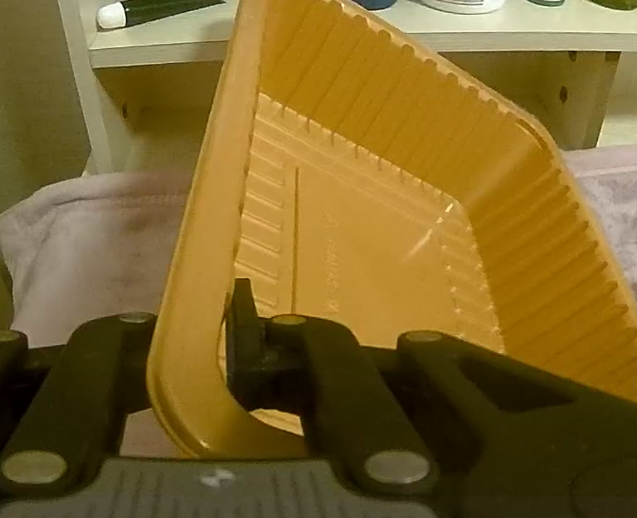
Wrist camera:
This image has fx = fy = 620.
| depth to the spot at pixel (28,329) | 296 millimetres |
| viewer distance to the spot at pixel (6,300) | 546 millimetres |
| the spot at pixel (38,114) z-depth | 461 millimetres |
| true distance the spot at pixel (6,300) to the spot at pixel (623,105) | 585 millimetres |
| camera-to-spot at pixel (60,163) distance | 500 millimetres |
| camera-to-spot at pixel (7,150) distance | 478 millimetres |
